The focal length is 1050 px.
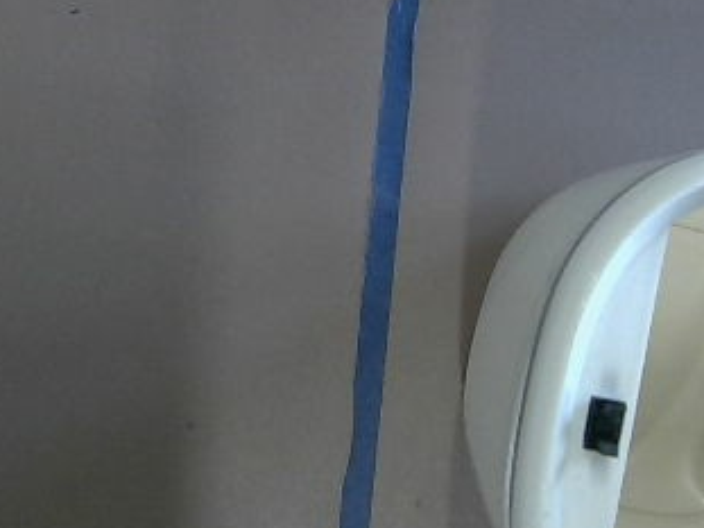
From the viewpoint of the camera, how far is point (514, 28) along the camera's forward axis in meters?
0.350

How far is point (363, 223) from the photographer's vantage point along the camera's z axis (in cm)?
35.4

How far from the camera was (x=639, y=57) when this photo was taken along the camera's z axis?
1.154 feet

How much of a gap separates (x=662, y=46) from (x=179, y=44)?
16.3cm

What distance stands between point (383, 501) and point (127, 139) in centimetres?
15.0

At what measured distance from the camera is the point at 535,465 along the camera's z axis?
0.729 feet

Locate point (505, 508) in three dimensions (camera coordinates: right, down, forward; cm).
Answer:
(3.3, 5.3, 23.0)

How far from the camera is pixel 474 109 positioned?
1.153 ft

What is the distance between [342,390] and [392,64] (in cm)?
11.2

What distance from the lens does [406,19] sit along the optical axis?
34.8 centimetres

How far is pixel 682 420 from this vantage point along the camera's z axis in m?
0.354

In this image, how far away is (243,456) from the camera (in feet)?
1.176

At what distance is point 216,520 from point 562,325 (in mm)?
183

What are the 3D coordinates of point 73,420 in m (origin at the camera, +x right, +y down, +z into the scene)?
(-0.094, 0.052, 0.356)

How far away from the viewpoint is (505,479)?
22.9 centimetres

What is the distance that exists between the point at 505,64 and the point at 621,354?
0.504 feet

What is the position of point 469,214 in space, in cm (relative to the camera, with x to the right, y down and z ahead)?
(4.0, -1.7, 35.4)

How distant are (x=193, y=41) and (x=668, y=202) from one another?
0.619 feet
